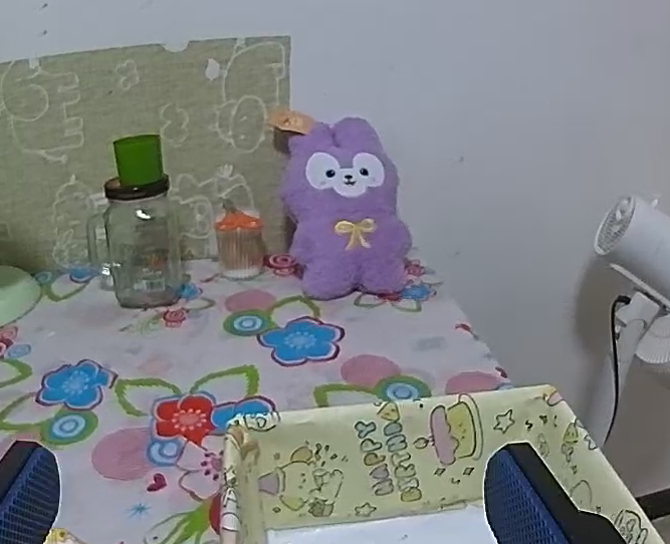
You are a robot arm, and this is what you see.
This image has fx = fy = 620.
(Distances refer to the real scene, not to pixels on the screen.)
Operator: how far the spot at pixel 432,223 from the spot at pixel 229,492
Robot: 61.6 cm
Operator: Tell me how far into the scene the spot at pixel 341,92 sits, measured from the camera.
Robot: 75.1 cm
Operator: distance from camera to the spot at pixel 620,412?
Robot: 106.3 cm
